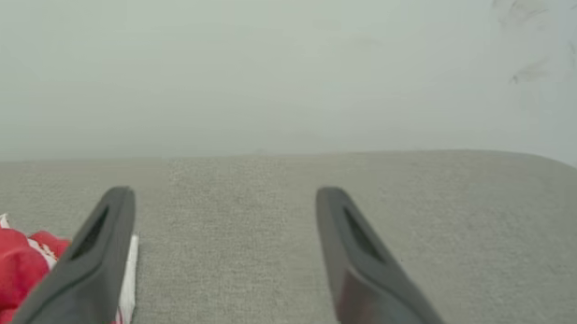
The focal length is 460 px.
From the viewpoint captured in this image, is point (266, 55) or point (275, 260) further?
point (266, 55)

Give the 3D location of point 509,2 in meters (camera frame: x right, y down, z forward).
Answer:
(0.264, -0.194, 0.595)

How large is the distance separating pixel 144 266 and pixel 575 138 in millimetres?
638

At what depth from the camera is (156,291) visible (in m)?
0.301

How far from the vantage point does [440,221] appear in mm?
389

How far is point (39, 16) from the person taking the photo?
0.550m

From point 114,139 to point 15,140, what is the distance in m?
0.152

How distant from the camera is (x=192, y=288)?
305 millimetres

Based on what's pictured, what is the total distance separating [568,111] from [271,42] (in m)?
0.416

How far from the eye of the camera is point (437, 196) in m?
0.423

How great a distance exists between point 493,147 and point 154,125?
0.483 metres

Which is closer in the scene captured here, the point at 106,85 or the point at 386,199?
the point at 386,199

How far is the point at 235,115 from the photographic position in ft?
2.095

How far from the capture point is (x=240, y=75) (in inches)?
24.08

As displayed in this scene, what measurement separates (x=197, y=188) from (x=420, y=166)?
0.720 feet

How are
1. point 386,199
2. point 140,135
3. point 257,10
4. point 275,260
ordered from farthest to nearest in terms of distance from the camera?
point 140,135
point 257,10
point 386,199
point 275,260

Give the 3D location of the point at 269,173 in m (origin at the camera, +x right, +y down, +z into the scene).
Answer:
(-0.019, 0.011, 0.450)

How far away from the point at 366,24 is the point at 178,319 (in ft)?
1.464

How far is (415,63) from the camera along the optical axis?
62.4 centimetres

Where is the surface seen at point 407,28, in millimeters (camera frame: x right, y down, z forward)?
(146, -167, 600)

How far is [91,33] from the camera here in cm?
56.6

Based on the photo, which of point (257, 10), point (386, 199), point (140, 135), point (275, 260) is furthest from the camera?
point (140, 135)

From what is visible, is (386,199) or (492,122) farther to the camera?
(492,122)
